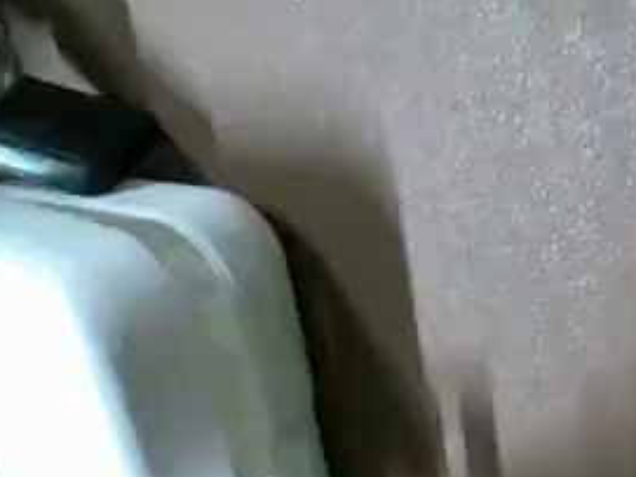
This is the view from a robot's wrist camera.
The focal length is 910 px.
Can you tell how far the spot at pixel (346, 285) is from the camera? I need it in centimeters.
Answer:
15.8 cm.
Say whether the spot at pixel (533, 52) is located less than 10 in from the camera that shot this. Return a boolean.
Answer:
True
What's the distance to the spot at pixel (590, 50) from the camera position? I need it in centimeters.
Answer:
11.0 cm.
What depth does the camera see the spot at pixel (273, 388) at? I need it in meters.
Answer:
0.161 m.
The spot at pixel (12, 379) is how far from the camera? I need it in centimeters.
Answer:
16.6 cm.
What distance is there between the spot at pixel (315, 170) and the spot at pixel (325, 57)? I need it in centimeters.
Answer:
2.0 cm.
